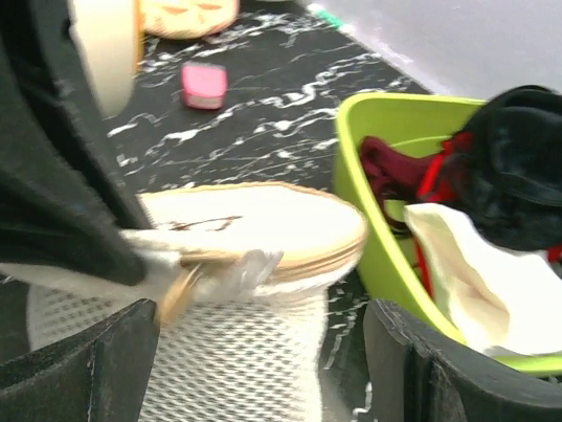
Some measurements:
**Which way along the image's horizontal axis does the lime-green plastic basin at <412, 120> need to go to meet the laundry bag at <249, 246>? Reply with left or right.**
Left.

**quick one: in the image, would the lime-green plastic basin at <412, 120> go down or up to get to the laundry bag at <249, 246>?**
Down.

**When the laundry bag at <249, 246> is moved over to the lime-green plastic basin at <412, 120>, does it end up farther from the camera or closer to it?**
Farther.

